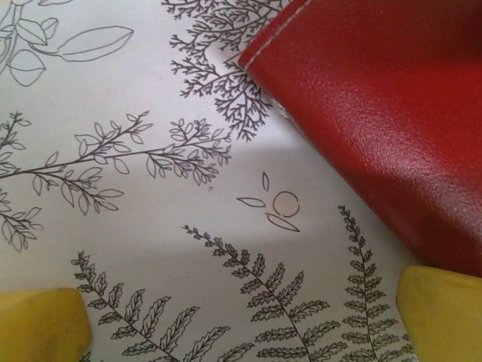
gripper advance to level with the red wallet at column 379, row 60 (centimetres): 1.7
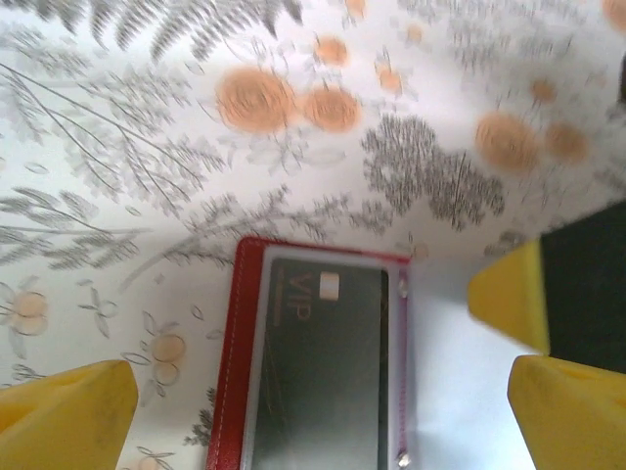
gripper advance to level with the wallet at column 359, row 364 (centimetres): 5.5
